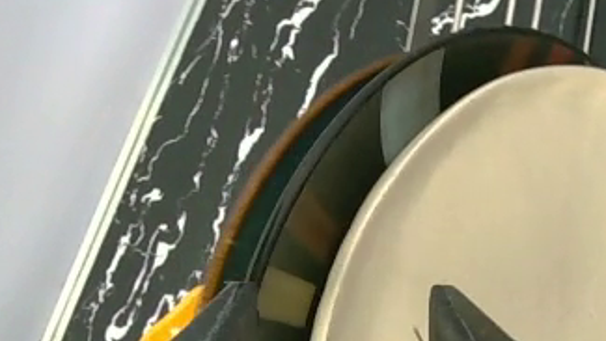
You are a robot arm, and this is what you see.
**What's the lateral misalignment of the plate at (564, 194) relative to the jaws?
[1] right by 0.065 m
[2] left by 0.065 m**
[1] right by 0.065 m

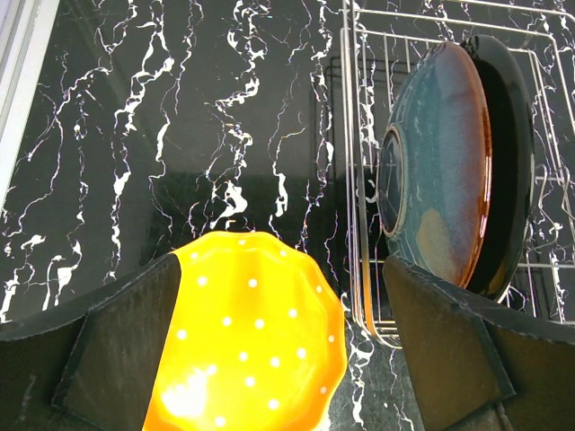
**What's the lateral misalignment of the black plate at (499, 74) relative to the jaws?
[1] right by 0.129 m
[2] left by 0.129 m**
[1] right by 0.129 m

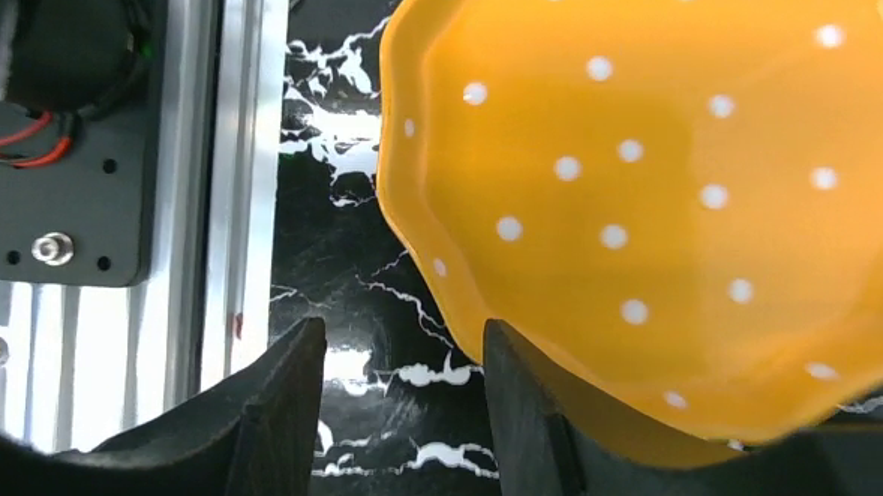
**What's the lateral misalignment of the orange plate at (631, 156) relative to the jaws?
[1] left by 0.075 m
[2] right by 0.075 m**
[2] right by 0.075 m

